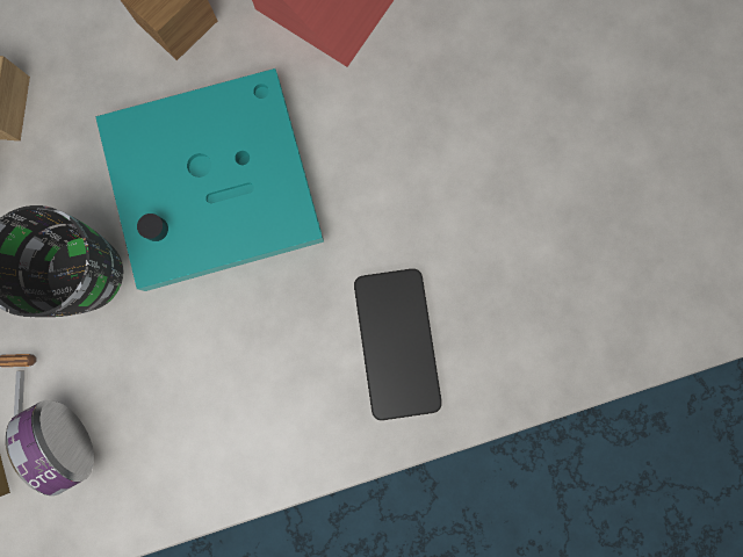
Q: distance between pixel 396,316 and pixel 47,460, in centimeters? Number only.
34

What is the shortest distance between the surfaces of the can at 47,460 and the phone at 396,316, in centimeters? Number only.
28

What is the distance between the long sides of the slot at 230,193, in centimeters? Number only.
1

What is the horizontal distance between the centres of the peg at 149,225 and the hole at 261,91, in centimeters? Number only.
18

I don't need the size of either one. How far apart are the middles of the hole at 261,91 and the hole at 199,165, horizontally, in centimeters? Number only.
10

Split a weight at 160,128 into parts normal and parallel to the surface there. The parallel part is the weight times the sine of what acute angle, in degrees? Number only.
0

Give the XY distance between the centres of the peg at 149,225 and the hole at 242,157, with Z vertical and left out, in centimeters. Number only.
11

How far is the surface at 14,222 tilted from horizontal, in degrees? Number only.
88

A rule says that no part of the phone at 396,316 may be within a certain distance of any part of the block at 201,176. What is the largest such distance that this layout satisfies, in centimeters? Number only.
5

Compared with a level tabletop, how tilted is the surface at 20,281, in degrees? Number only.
84

